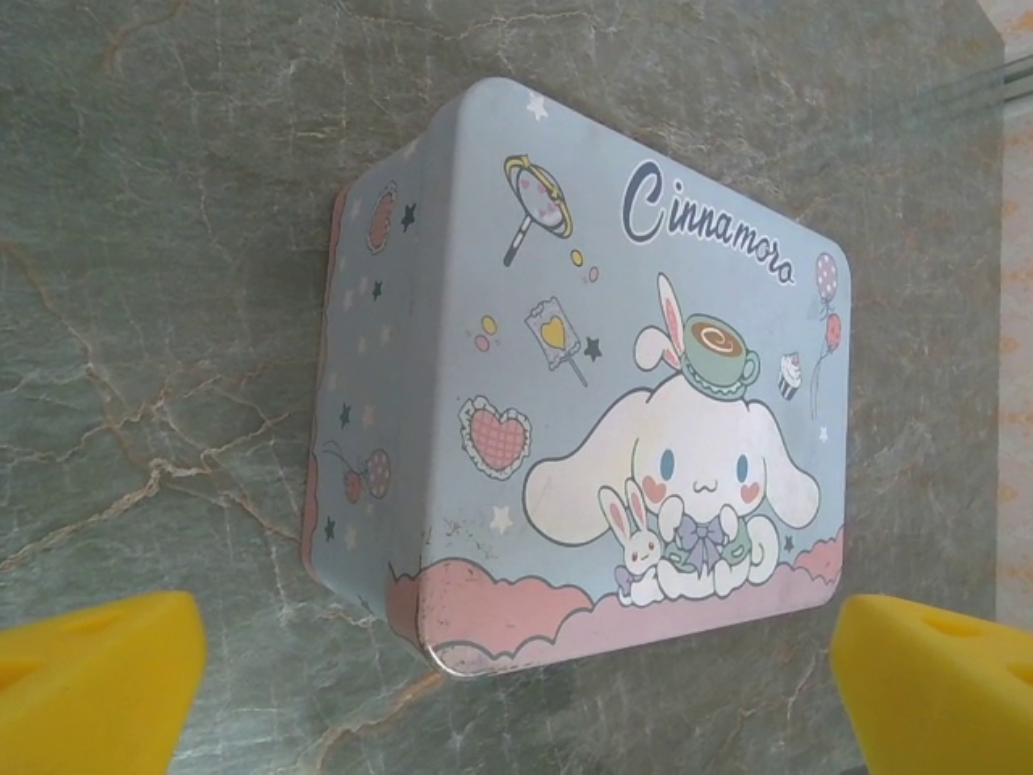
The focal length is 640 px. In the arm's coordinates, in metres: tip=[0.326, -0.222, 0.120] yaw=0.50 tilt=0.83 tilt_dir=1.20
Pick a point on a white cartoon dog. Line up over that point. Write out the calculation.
White cartoon dog: pixel (704, 456)
Where the gripper would land: (380, 571)
Error right in the image ≈ 0.095 m
Error up in the image ≈ 0.019 m
Image right, in the arm's axes = (cos(yaw), sin(yaw)) = (cos(0.50), sin(0.50)) = (0.878, 0.479)
Image up, in the arm's axes = (-sin(yaw), cos(yaw)) = (-0.479, 0.878)
Move = error right * image right + error up * image up = 0.095 * (0.878, 0.479) + 0.019 * (-0.479, 0.878) = (0.074, 0.062) m
Goal = tip + move = (0.326, -0.222) + (0.074, 0.062) = (0.400, -0.160) m
Length of the move = sqrt(0.074^2 + 0.062^2) = 0.097 m
Lined up before moving (within 0.02 m)? 0.097 >= 0.02, so no
